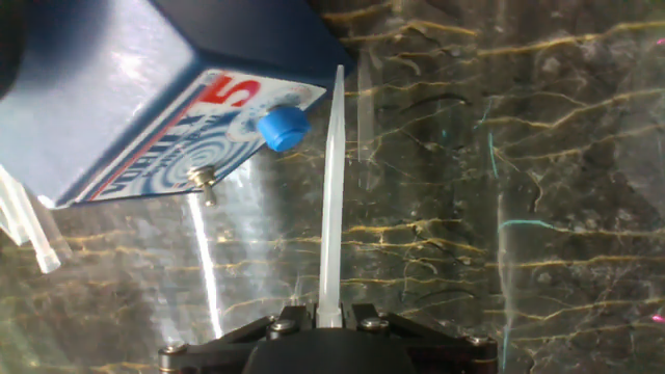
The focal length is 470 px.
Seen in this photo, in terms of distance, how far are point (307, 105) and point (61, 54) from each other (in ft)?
0.389

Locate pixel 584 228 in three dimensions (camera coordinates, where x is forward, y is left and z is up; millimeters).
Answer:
(306, -161, -30)

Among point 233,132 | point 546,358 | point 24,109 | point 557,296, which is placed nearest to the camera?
point 24,109

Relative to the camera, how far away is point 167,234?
1.257 feet

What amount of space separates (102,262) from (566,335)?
381 mm

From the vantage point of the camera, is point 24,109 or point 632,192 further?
point 632,192

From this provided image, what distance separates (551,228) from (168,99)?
0.252m

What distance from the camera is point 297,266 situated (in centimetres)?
37.0

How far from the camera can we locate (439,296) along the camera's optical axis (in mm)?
354

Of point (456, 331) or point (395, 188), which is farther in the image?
point (456, 331)

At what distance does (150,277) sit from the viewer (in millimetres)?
409

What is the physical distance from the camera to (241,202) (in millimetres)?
354

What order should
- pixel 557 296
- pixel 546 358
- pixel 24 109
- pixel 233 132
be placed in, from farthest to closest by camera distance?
pixel 546 358, pixel 557 296, pixel 233 132, pixel 24 109

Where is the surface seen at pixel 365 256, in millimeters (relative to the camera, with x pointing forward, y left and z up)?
(352, -22, -55)

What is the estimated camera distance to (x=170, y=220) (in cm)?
37.6

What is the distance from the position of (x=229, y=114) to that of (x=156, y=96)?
1.80 inches

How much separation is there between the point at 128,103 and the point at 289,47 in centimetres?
7.8

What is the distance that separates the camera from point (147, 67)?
169 millimetres

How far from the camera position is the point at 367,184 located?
0.325m

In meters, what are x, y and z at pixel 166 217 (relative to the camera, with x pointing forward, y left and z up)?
(0.376, 0.135, -0.028)

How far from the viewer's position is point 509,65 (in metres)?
0.272

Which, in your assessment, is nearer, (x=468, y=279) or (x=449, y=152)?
(x=449, y=152)

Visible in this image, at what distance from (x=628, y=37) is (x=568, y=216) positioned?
0.113 meters
